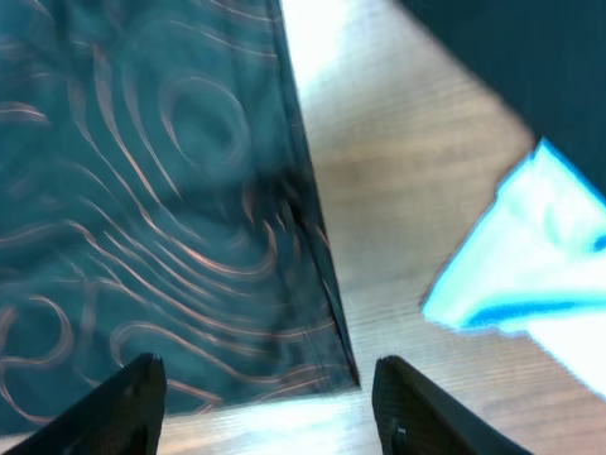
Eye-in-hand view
The arm's lateral step to align the jaws with the black garment at 576,57 is 0.128 m right.
Ignoring sideways offset, the black garment at 576,57 is ahead of the fingertips along the gripper's pointing direction by 0.112 m.
The up/down move of the end effector in its own frame that lines it up with the black garment at 576,57 is 0.065 m up.
